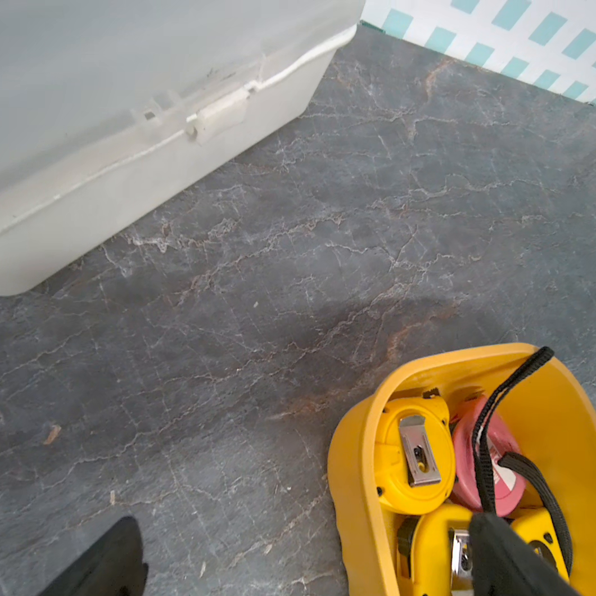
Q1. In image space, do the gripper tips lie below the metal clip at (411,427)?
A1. yes

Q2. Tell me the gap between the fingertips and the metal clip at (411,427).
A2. 13.1 centimeters

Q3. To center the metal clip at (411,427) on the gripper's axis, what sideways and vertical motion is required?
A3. right 6.1 centimeters, down 5.4 centimeters

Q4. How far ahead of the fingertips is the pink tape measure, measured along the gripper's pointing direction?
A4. 12.5 centimeters

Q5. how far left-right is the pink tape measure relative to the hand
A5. right 12.9 centimeters

